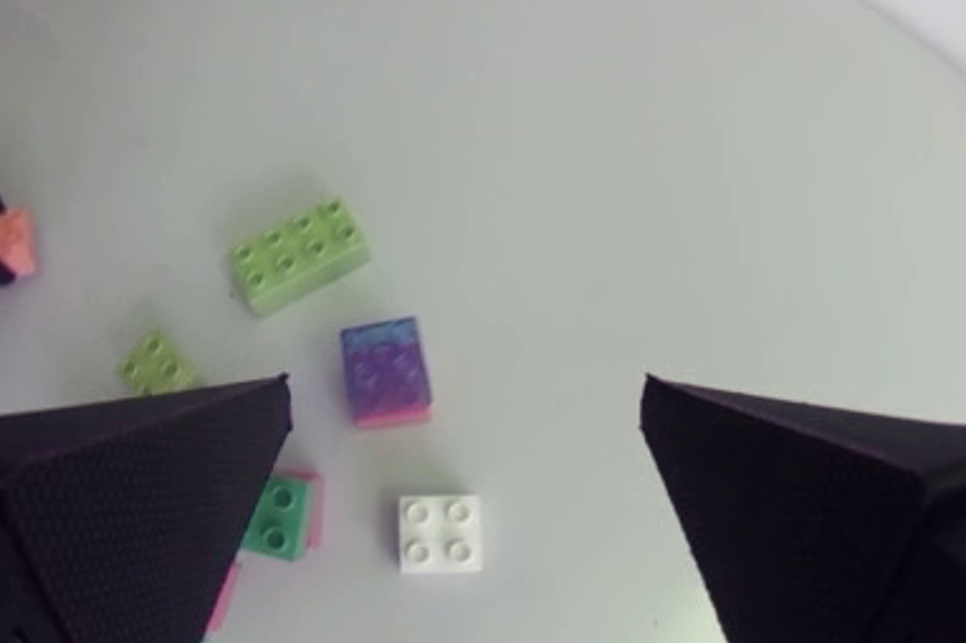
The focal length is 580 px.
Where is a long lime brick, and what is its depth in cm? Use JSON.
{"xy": [297, 254], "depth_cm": 26.1}
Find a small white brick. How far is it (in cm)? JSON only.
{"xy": [443, 535], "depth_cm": 20.3}
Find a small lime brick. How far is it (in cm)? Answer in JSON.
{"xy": [155, 360], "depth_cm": 22.9}
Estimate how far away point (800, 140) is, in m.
0.350
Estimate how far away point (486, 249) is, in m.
0.291
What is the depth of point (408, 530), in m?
0.203
